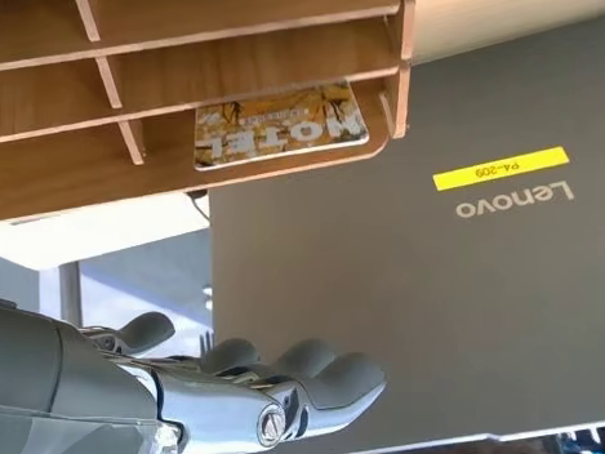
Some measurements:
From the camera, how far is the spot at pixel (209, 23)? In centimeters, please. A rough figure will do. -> It's about 17 cm away.
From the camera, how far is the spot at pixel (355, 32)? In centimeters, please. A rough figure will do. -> It's about 19 cm away.
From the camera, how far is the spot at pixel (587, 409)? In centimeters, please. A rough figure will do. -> It's about 25 cm away.
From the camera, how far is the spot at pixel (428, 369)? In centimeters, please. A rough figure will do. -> It's about 27 cm away.
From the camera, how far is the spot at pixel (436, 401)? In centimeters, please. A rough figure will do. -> It's about 26 cm away.
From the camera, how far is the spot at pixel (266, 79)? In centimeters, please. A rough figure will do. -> It's about 19 cm away.
